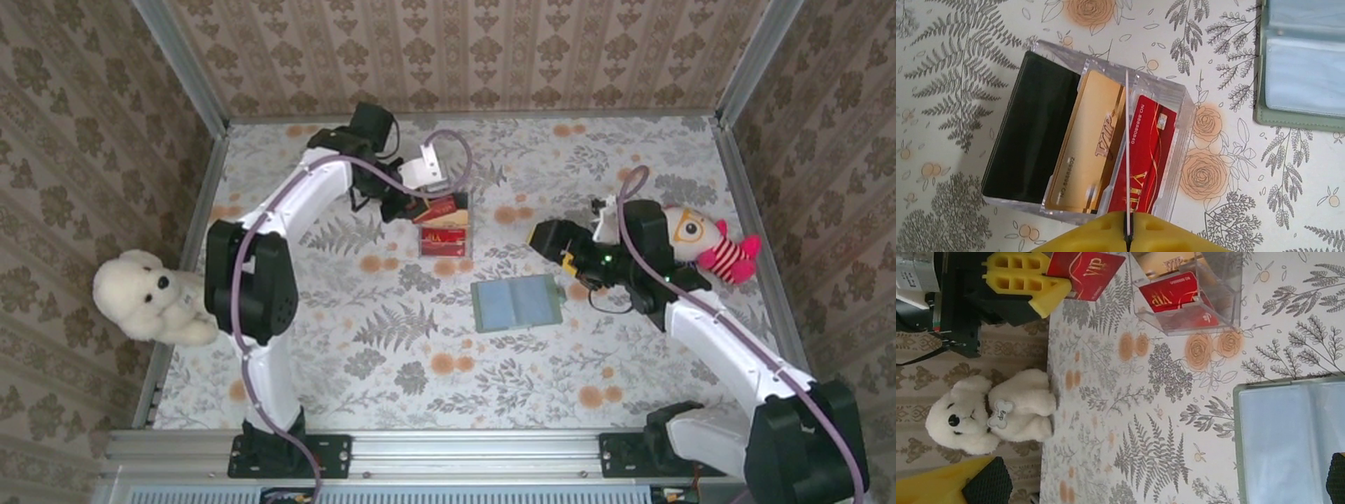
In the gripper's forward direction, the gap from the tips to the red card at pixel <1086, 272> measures 20.2 cm.
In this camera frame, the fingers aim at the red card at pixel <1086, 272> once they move up.
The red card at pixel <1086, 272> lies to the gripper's left.
